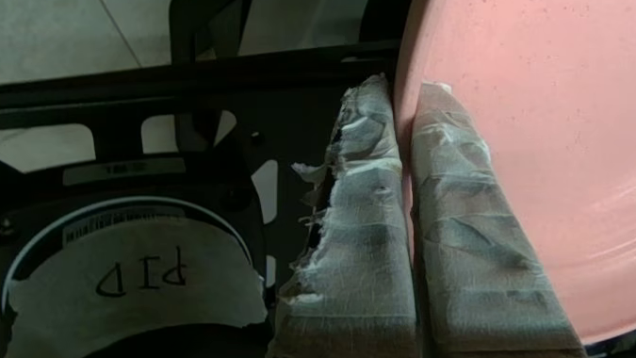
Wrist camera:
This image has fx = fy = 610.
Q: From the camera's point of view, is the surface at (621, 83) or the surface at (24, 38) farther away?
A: The surface at (24, 38)
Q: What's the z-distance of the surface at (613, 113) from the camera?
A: 7.5 inches
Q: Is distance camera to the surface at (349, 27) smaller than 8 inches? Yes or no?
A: No
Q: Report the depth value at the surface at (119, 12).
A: 25.6 inches
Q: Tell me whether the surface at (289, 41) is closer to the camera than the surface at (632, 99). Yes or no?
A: No
